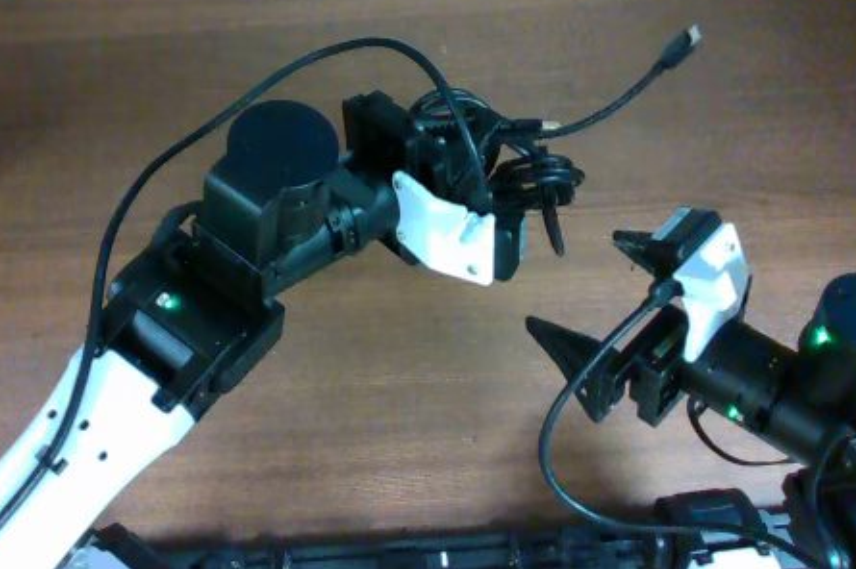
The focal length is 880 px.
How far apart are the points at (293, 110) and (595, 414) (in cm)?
28.7
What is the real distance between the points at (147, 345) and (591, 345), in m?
0.27
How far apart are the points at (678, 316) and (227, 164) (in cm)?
30.1
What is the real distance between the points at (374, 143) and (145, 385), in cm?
19.9
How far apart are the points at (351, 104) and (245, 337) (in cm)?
16.1
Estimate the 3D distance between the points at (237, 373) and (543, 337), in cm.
22.8
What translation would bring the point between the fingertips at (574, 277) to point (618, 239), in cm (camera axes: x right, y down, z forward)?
3.6, -2.7, 1.6
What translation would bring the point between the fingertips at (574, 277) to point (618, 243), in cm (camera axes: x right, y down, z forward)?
3.7, -2.4, 1.8
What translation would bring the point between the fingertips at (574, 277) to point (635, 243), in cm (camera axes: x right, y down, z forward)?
4.5, -2.4, 0.4
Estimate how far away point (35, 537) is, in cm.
41.3
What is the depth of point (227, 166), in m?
0.43
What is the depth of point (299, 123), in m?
0.45
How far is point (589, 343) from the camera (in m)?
0.55
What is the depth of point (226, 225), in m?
0.44
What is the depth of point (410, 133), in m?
0.50
